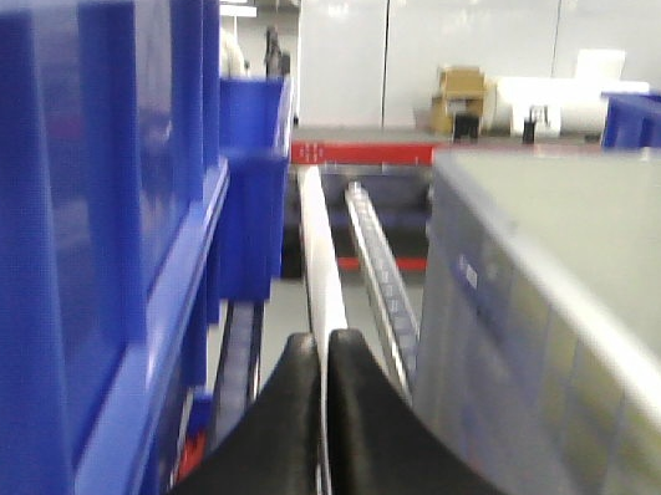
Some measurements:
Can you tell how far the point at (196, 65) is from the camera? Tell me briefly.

Depth: 401 millimetres.

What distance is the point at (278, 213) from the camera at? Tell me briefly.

Close to 624 millimetres.

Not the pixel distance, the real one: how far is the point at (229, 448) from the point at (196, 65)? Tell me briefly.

Close to 361 millimetres.

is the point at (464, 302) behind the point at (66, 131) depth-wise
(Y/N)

Y

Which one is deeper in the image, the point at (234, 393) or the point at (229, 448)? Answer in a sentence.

The point at (234, 393) is further.

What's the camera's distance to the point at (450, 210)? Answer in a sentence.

I'd say 354 millimetres.

